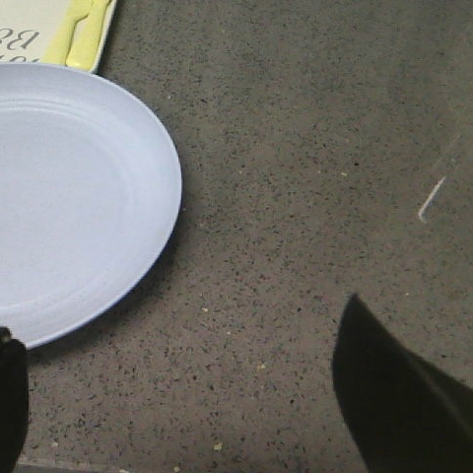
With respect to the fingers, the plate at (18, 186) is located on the left.
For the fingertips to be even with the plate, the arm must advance 21.6cm.
